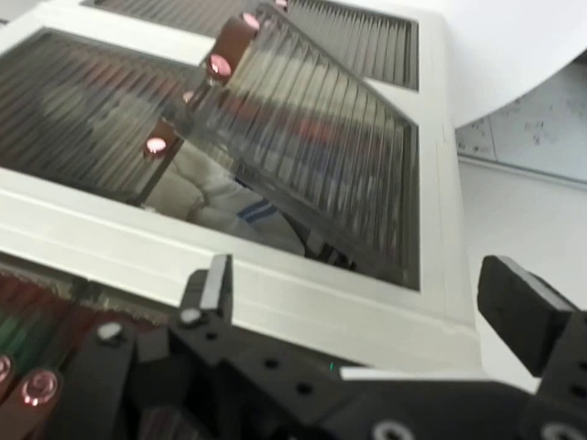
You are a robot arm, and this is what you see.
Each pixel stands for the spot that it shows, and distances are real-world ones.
direct distance point (447, 274)–point (250, 203)	25.6 cm
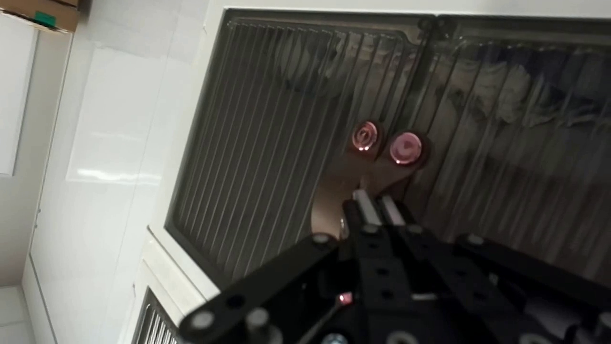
direct distance point (384, 307)–the strap handle located at (386, 173)	8.6 cm
